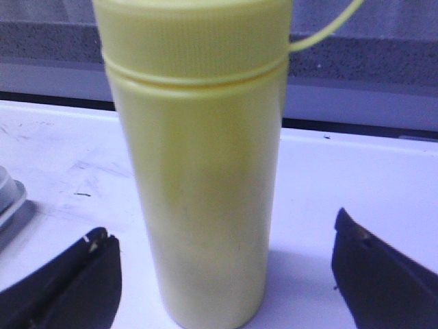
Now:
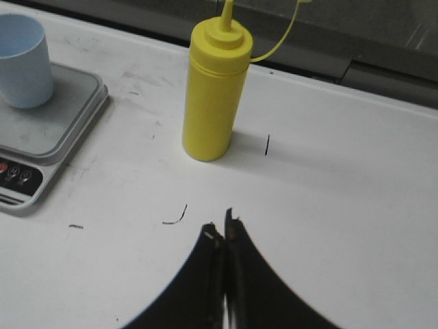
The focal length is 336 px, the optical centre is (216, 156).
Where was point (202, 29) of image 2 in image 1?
out of view
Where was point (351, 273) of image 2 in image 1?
out of view
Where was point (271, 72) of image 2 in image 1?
[326, 137]
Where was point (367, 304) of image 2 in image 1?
out of view
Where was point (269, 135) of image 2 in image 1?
hidden
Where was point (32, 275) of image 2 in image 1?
out of view
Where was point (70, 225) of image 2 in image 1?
out of view
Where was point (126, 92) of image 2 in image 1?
[69, 193]
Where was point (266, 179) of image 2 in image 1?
out of view
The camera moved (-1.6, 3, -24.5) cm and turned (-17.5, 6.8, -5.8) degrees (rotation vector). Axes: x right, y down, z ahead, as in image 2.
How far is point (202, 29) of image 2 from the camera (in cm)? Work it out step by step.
In image 1: out of view, so can't triangulate
Depth by eye ≈ 32.9 cm
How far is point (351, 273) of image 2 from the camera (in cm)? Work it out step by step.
In image 1: out of view, so can't triangulate
Depth by eye ≈ 38.1 cm
